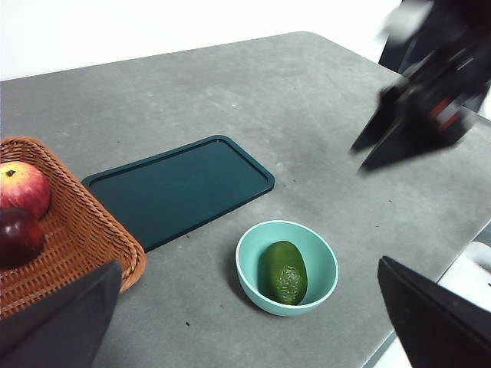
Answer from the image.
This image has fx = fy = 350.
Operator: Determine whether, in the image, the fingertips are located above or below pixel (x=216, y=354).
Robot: In the image, the fingertips are above pixel (x=216, y=354).
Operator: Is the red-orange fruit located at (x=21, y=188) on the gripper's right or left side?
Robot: Aligning the TCP with the red-orange fruit located at (x=21, y=188) requires a shift to the left.
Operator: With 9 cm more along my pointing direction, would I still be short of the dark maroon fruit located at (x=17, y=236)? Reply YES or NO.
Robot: YES
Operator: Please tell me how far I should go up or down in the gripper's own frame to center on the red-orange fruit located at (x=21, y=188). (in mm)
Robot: The up/down move of the end effector in its own frame that lines it up with the red-orange fruit located at (x=21, y=188) is 73 mm down.
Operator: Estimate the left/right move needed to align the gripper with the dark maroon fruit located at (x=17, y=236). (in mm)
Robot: Relative to the jaws, the side-to-side position of the dark maroon fruit located at (x=17, y=236) is 247 mm to the left.
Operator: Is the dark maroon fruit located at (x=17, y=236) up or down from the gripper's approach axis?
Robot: To aim directly at the dark maroon fruit located at (x=17, y=236), the end effector must shift, in its own frame, down.
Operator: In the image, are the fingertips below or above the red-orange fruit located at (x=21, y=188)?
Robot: The fingertips appear below the red-orange fruit located at (x=21, y=188) in the image.
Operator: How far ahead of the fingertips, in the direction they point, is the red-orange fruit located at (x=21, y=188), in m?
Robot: The remaining forward travel before the fingers are even with the red-orange fruit located at (x=21, y=188) is 0.269 m.
